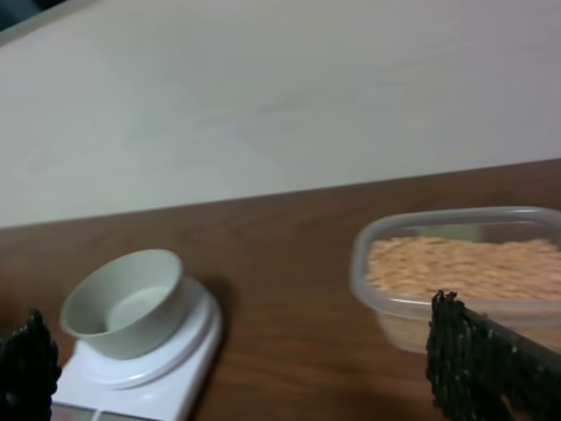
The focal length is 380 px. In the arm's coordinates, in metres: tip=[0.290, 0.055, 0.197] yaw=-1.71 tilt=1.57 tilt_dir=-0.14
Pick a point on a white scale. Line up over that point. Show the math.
White scale: pixel (143, 387)
Going straight down, the gripper lands: below the picture
Gap right in the picture ≈ -0.136 m
Gap up in the picture ≈ 0.163 m
Picture right, in the arm's axes = (cos(yaw), sin(yaw)) = (cos(-1.71), sin(-1.71)) = (-0.139, -0.990)
Picture up, in the arm's axes = (-sin(yaw), cos(yaw)) = (0.990, -0.139)
Move = gap right × picture right + gap up × picture up = -0.136 × (-0.139, -0.990) + 0.163 × (0.990, -0.139) = (0.180, 0.112) m
Target = tip + move = (0.290, 0.055) + (0.180, 0.112) = (0.470, 0.167) m
Length of the move = √(0.180² + 0.112²) = 0.212 m
Lined up to begin with (within 0.02 m)? 0.212 ≥ 0.02, so no
